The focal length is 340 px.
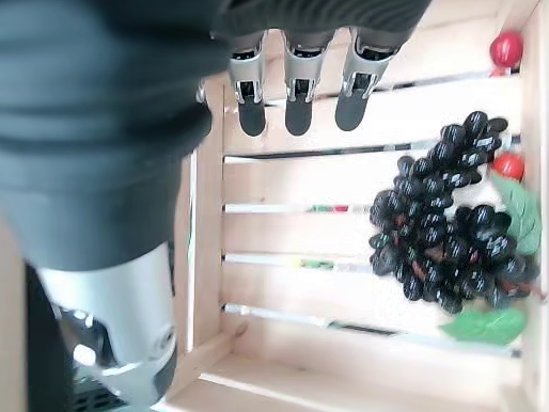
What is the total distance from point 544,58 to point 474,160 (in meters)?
0.078

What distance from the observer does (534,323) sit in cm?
25.2

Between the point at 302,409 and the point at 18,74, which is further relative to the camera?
the point at 302,409

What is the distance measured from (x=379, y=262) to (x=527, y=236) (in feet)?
0.346

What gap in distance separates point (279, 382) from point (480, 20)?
366 mm

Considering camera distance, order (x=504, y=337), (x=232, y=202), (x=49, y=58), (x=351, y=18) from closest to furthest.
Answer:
(x=49, y=58) < (x=351, y=18) < (x=504, y=337) < (x=232, y=202)

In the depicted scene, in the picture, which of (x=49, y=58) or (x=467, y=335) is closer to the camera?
(x=49, y=58)

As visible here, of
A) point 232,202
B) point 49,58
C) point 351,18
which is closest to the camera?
point 49,58

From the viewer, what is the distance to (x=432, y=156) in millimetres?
286

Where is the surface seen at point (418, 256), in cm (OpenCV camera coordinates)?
(11.8, 4.2, 28.7)

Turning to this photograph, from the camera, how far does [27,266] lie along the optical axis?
19.1 centimetres

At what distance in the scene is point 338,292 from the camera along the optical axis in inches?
13.27

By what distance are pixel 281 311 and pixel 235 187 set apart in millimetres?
146

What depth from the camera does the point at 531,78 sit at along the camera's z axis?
0.861 feet

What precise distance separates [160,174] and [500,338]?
12.11 inches

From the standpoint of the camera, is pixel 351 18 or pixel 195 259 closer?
pixel 351 18

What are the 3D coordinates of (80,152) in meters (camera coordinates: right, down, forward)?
(-0.033, -0.009, 0.055)

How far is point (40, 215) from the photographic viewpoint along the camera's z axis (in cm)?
6.2

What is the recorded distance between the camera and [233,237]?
1.258 ft

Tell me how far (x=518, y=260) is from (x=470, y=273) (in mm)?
31

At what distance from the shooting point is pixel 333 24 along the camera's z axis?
85mm

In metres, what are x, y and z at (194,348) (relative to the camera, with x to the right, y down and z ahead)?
(-0.082, 0.147, 0.340)

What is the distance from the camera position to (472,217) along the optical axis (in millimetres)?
275
